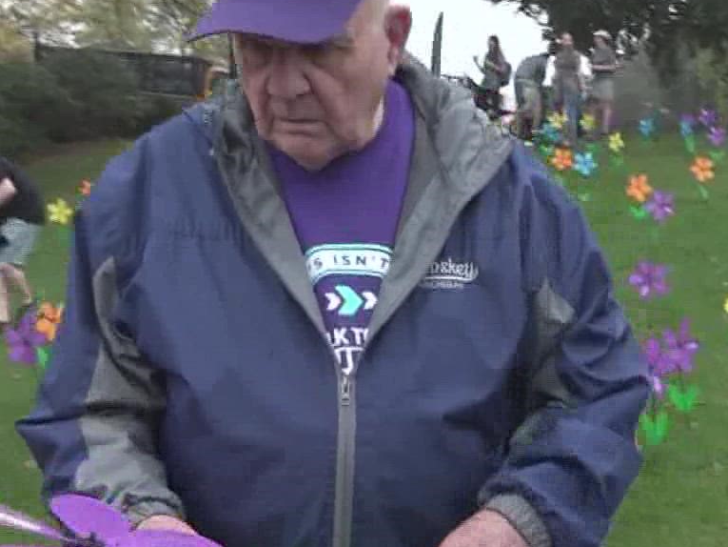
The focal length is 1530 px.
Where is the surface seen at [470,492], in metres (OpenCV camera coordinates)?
(0.14, 0.29, 2.00)

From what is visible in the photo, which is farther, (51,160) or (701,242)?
(51,160)

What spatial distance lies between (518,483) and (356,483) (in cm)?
21

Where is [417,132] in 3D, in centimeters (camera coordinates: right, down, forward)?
(7, -19, 214)

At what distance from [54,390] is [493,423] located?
57 cm

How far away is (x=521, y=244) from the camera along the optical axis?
80.5 inches

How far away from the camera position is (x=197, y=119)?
2.13 metres

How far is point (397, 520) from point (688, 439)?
5.50 meters

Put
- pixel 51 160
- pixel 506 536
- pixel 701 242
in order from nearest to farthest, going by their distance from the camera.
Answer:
pixel 506 536
pixel 701 242
pixel 51 160

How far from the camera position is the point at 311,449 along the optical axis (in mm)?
1914

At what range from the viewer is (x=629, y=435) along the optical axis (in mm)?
2082

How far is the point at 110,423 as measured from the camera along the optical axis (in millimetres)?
1991

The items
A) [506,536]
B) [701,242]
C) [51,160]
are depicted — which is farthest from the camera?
[51,160]

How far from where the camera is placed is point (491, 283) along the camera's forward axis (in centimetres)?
200

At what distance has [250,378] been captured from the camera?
6.35 ft

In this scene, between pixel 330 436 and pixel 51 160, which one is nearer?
pixel 330 436

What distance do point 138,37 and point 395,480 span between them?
3314cm

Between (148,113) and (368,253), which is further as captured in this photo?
(148,113)

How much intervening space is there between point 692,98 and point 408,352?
33.7 m

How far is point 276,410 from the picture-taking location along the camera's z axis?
1.92m

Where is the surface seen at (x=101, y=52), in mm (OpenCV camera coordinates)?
(-4683, -3969, 28598)

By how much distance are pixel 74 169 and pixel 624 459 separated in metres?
23.9

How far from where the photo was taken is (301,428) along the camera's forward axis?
1916 mm
